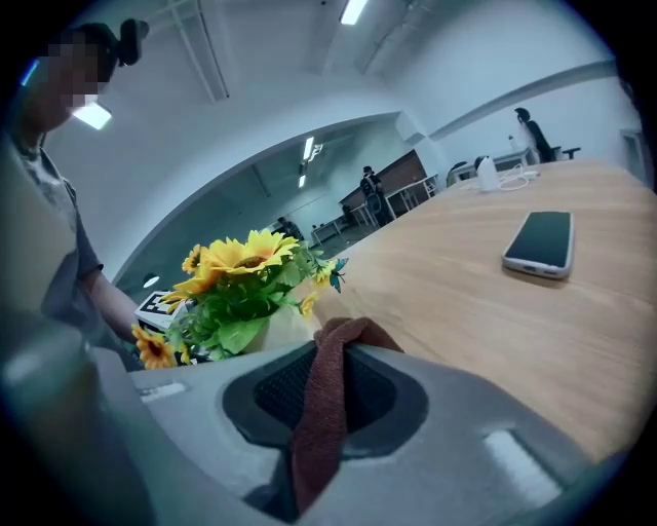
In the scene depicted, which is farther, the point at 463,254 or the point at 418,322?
the point at 463,254

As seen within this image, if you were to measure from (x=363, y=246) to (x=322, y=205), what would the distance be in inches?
201.72

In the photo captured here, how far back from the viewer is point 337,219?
5.34 metres

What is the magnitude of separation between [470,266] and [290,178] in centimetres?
577.8

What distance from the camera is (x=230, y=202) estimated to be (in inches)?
176.89

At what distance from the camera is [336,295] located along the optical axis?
30.5cm

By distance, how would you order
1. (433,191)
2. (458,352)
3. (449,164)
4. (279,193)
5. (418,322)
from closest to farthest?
(458,352) → (418,322) → (449,164) → (433,191) → (279,193)

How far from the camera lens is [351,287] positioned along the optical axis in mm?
305

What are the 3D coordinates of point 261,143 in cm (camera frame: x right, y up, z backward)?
(-91.2, 160.2, -165.7)

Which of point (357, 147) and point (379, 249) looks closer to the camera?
point (379, 249)

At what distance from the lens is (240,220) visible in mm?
4741

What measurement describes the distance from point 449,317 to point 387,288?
0.374 ft

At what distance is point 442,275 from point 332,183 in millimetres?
5693

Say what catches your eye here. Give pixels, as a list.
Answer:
- brown cloth (319,425)

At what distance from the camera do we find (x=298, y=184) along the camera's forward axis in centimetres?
498.8

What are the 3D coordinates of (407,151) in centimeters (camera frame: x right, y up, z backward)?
(171.3, 250.1, -280.1)

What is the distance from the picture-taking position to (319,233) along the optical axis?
527.4 centimetres

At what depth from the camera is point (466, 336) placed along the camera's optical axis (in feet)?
0.33
